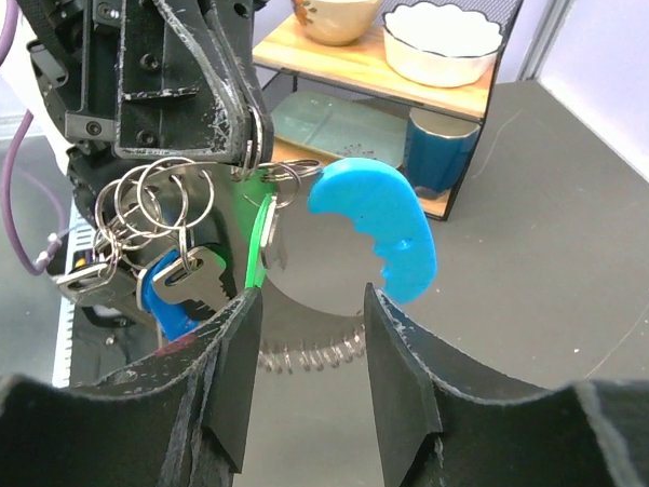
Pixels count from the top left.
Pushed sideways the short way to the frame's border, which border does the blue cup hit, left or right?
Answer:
Right
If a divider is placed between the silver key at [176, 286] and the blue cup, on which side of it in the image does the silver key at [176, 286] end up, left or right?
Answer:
Left
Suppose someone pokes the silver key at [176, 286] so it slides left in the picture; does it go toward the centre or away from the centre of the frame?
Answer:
Away from the centre
